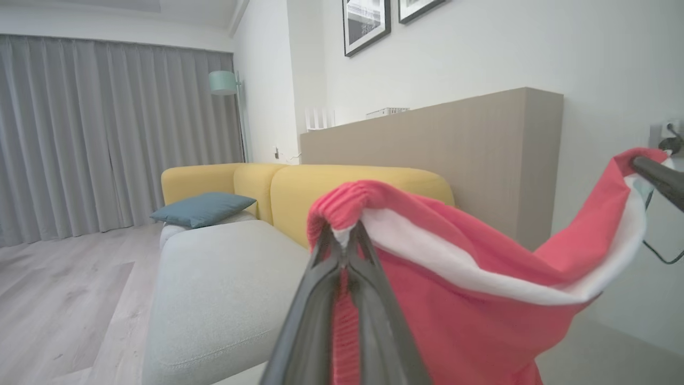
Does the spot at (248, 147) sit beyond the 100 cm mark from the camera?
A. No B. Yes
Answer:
B. Yes
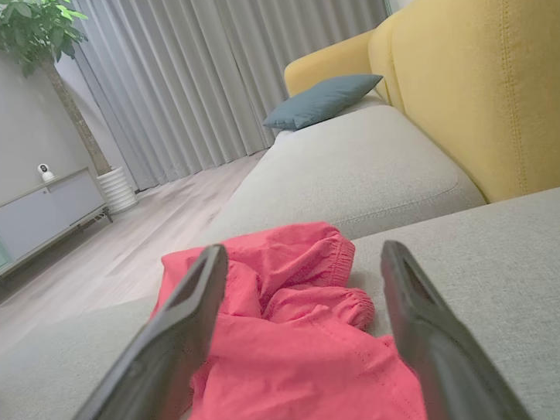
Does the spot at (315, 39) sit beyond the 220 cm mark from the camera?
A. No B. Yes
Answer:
B. Yes
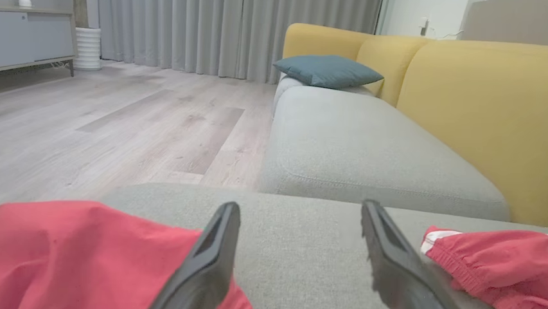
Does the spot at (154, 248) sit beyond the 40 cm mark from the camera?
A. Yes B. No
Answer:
B. No
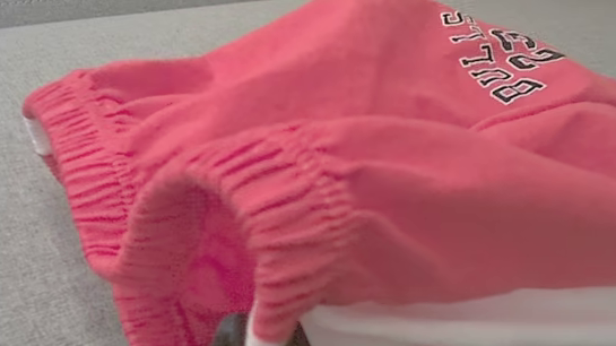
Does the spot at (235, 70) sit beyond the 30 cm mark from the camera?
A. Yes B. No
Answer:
B. No
